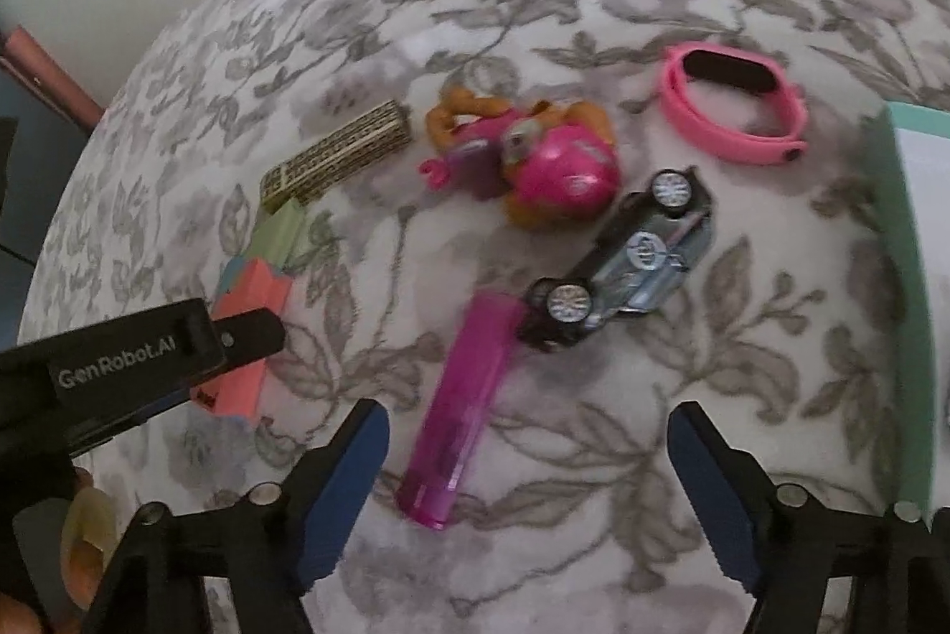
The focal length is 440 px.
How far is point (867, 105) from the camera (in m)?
0.143
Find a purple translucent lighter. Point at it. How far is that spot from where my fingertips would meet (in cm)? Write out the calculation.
Where the fingertips would meet: pixel (527, 406), depth ≈ 12.9 cm
Purple translucent lighter: pixel (478, 360), depth ≈ 13.7 cm
Forward = object depth - fingertip depth = 13.7 - 12.9 = 0.8 cm
Right of the fingertips ≈ -1.6 cm
Down from the fingertips ≈ -1.2 cm
Straight-line distance = sqrt(forward^2 + right^2 + down^2) = sqrt(0.8^2 + (-1.6)^2 + (-1.2)^2) = 2.2 cm
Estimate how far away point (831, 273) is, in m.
0.129
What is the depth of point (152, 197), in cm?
24.3
